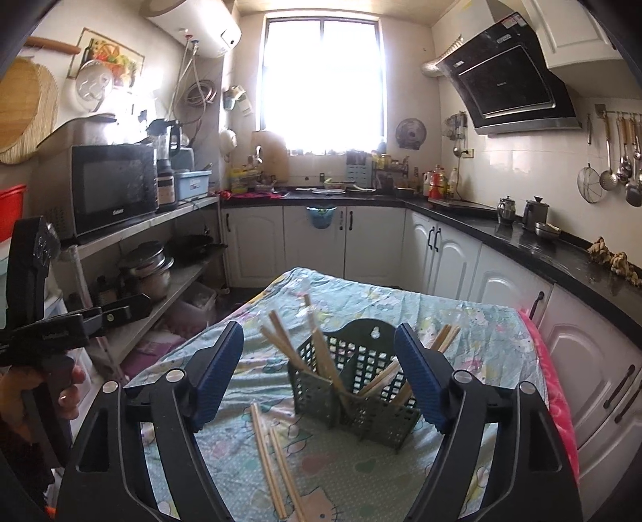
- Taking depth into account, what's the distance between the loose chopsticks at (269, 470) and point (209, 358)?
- About 26.9 centimeters.
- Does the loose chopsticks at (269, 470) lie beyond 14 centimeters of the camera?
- Yes.
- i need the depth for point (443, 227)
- About 110.0 centimeters.
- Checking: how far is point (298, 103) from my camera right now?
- About 184.9 centimeters.
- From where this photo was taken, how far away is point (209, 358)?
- About 8.6 centimeters.
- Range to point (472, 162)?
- About 147.5 centimeters.
